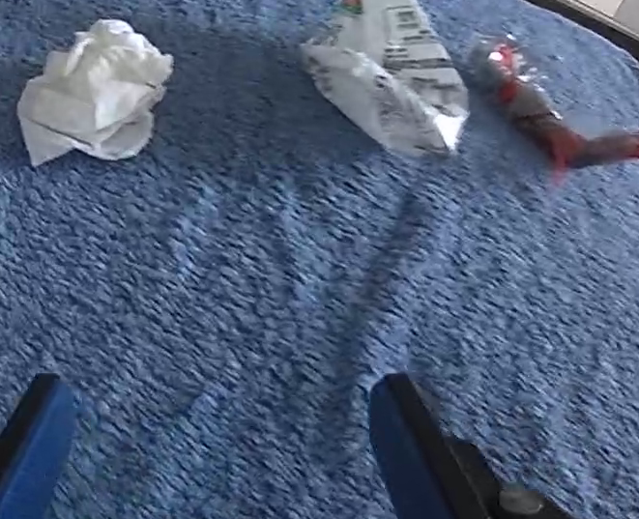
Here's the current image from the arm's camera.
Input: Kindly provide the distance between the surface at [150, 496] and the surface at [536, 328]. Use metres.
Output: Looks like 0.168 m.
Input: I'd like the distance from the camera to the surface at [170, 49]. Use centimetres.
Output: Approximately 26.6 cm.
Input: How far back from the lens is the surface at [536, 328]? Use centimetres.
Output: Looks like 24.0 cm.
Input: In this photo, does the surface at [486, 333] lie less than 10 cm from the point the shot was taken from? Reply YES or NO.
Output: NO
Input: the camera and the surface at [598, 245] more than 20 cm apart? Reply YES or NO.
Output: YES
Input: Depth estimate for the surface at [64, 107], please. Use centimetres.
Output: Roughly 20.4 cm.
